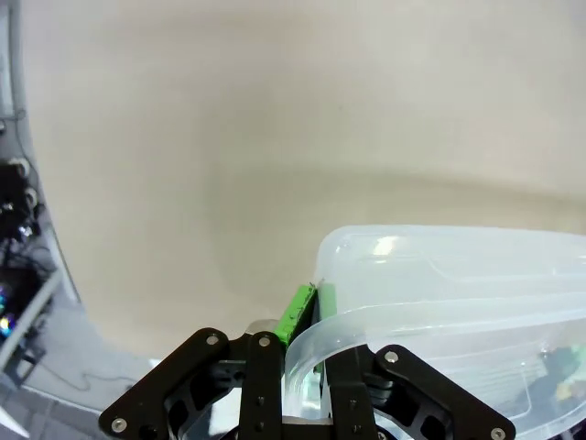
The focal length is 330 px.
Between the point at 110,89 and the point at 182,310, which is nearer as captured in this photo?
the point at 110,89

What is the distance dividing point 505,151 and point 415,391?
0.19 metres

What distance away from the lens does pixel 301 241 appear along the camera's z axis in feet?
0.79

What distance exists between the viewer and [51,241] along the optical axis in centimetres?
126.7

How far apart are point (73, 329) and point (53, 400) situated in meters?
1.33

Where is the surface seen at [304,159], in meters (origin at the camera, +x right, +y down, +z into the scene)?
(0.007, -0.041, 0.208)

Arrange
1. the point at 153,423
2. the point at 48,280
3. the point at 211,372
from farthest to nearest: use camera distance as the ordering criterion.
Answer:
the point at 48,280, the point at 211,372, the point at 153,423

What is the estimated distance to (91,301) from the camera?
0.28 metres

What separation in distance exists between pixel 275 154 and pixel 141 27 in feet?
0.39

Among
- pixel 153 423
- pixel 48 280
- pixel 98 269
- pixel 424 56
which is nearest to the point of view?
pixel 153 423

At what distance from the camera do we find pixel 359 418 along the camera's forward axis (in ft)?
0.25

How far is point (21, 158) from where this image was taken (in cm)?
104.8

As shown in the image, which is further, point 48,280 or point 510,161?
point 48,280

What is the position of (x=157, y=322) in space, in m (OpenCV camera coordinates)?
(-0.131, 0.094, 0.293)

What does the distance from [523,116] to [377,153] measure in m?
0.11

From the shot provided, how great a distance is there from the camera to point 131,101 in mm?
186

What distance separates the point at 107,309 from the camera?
0.29 metres

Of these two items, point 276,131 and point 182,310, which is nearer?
point 276,131

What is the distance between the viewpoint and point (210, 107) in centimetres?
19.0

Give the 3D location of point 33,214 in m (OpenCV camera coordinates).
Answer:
(-1.192, -0.045, 1.193)

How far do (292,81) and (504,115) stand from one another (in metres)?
0.14

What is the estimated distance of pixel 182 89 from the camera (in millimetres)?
184

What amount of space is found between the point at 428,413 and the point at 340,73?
0.17 meters
